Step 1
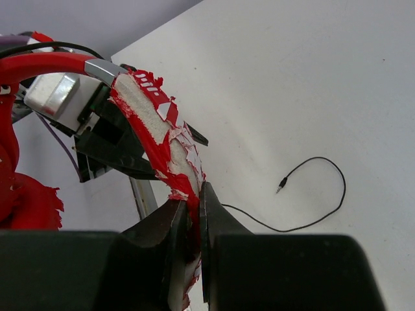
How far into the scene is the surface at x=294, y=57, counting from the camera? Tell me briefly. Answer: The depth of the surface at x=294, y=57 is 0.567 meters.
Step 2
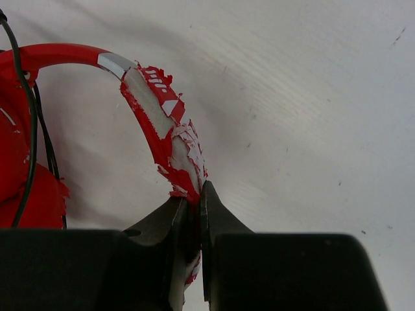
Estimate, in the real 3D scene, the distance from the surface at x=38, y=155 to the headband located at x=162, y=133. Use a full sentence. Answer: A string stretched from the surface at x=38, y=155 to the headband located at x=162, y=133 would measure 0.161 meters.
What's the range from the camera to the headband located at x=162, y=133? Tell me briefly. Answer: The depth of the headband located at x=162, y=133 is 0.110 meters.
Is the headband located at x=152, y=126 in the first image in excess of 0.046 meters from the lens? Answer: yes
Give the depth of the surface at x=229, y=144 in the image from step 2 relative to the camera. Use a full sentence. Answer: The depth at the surface at x=229, y=144 in the image from step 2 is 0.203 meters.
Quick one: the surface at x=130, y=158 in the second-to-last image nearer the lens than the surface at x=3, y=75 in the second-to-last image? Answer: no
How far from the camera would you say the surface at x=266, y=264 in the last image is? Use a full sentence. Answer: In camera coordinates, the surface at x=266, y=264 in the last image has a depth of 0.033 meters.
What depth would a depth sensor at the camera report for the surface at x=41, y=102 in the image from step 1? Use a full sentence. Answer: The surface at x=41, y=102 in the image from step 1 has a depth from the camera of 0.207 meters.
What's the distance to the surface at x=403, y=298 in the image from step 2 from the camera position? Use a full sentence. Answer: Measured from the camera, the surface at x=403, y=298 in the image from step 2 is 0.031 meters away.
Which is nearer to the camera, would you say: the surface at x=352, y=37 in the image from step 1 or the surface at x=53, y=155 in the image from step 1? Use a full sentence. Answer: Of the surface at x=352, y=37 in the image from step 1 and the surface at x=53, y=155 in the image from step 1, the one in front from the camera's view is the surface at x=352, y=37 in the image from step 1.
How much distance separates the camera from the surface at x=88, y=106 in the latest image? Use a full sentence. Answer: Relative to the camera, the surface at x=88, y=106 in the latest image sits at a depth of 0.200 meters.
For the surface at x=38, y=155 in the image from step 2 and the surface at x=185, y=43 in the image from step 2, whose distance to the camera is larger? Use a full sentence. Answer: Of the surface at x=38, y=155 in the image from step 2 and the surface at x=185, y=43 in the image from step 2, the more remote from the camera is the surface at x=38, y=155 in the image from step 2.
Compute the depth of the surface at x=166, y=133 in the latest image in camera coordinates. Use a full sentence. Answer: Looking through the camera, the surface at x=166, y=133 in the latest image is about 0.110 meters away.
